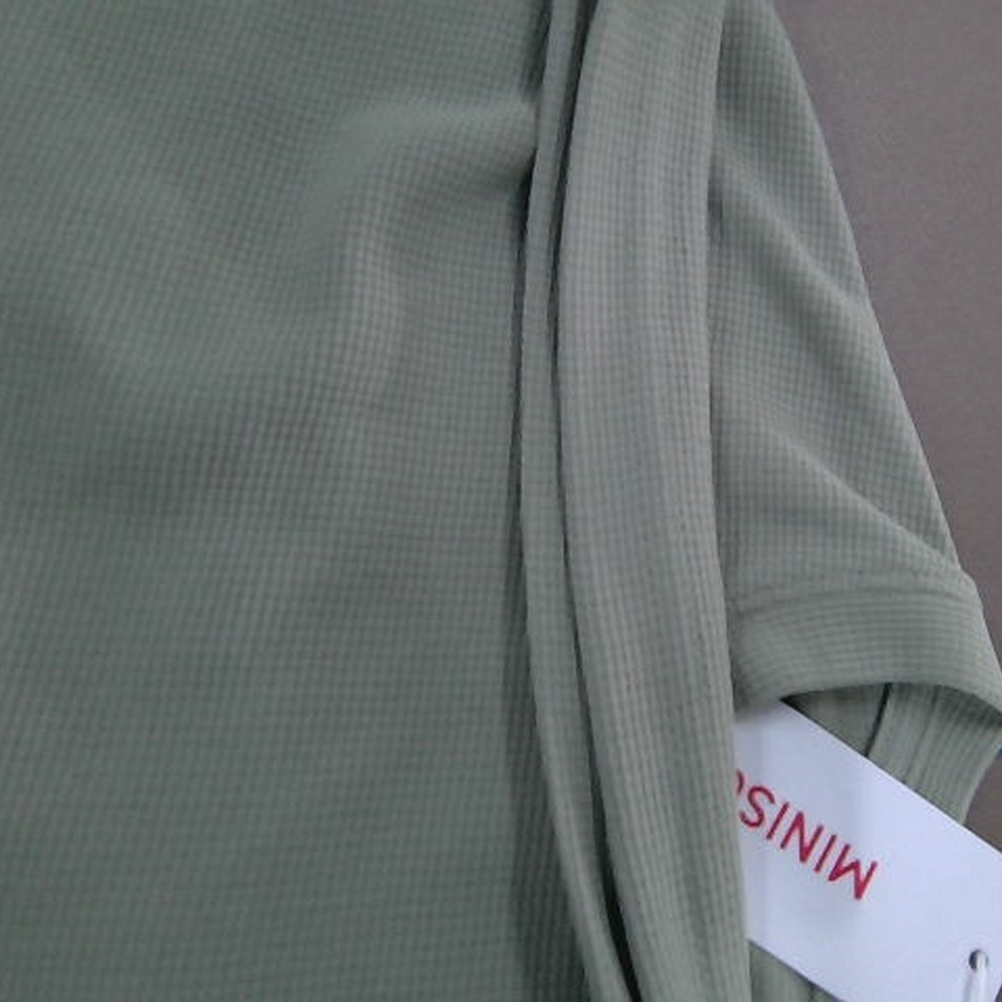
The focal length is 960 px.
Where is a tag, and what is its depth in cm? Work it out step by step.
Pixel: (875, 896)
Opposite edges: (792, 965), (912, 792)
Size in pixels = sqrt((912 - 792)**2 + (965 - 792)**2) = 211 px
Real size ~ 4.0 cm
Distance from the camera = focal length * real size / size in pixels = 960 * 4.0 / 211 = 18.2 cm
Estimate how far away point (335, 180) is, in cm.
19.3
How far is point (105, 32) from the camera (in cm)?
19.1
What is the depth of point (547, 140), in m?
0.21
